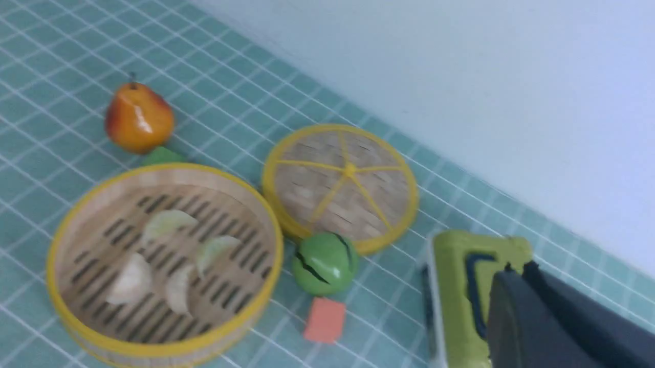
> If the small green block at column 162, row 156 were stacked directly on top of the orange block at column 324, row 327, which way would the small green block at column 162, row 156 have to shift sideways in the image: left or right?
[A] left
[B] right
B
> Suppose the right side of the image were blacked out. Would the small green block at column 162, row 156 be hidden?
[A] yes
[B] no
B
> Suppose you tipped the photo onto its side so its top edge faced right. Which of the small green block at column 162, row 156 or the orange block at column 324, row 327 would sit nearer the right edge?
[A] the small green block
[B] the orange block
A
